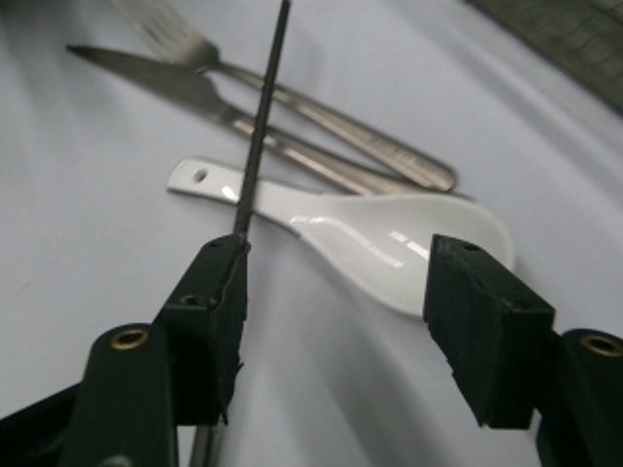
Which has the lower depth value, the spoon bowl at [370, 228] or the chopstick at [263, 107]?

spoon bowl

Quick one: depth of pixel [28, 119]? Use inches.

8.2

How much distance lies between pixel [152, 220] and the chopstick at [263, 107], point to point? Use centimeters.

7.0

